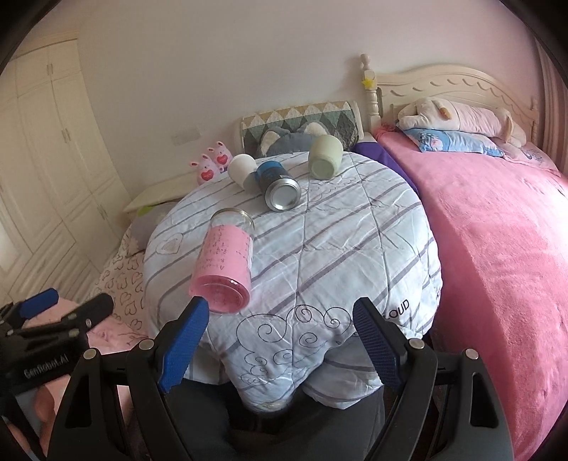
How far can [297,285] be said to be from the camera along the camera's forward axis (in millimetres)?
247

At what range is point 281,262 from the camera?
28.3cm

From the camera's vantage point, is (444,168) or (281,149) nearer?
(444,168)

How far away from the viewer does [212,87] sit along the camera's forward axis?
44.85 inches

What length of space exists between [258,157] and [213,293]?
1067 mm

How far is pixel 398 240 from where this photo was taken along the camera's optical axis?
10.37 inches

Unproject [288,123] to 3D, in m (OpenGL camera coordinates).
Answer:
(0.051, 0.667, -1.093)

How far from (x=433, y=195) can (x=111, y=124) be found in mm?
2335

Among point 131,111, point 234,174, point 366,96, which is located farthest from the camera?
point 131,111

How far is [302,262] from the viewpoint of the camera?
27.4cm

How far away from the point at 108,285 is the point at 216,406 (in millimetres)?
1161

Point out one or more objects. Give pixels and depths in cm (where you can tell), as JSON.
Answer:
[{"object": "plush toy", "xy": [462, 116]}, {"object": "bed", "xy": [497, 248]}, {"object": "black-and-blue metal cup", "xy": [277, 184], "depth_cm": 35.3}, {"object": "pale green cup", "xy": [325, 155], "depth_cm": 40.9}, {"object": "white cup", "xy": [241, 170], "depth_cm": 45.6}]

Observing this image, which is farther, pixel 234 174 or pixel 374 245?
pixel 234 174

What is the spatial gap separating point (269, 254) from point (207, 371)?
10.48 inches

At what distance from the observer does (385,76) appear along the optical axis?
2.947ft

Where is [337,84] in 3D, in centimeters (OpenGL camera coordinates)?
(34.9, 96.6, -104.0)

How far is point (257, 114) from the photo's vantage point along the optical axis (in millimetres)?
1179

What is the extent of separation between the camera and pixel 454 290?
0.42m
